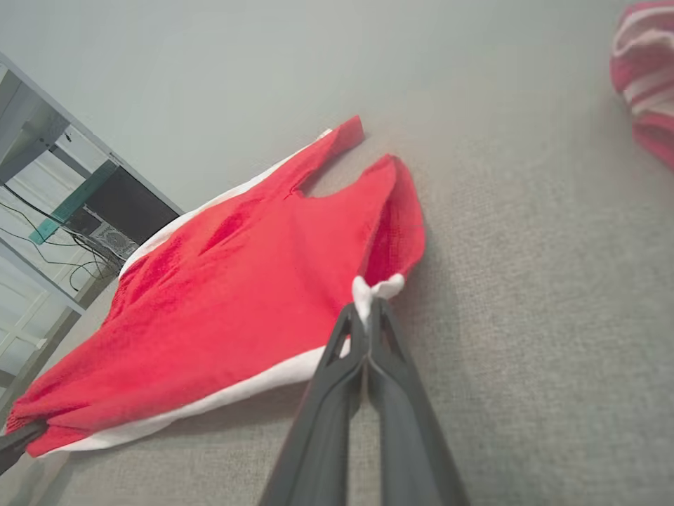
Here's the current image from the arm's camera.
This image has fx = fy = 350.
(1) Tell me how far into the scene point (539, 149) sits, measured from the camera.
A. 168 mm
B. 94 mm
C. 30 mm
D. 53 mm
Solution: A
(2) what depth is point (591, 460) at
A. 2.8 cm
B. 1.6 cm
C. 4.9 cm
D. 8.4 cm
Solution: D
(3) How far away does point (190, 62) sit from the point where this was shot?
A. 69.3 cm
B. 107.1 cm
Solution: A
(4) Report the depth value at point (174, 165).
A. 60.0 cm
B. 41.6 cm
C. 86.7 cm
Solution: C
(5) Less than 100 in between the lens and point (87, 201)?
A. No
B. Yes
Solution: B
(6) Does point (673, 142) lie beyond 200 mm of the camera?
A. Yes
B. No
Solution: B
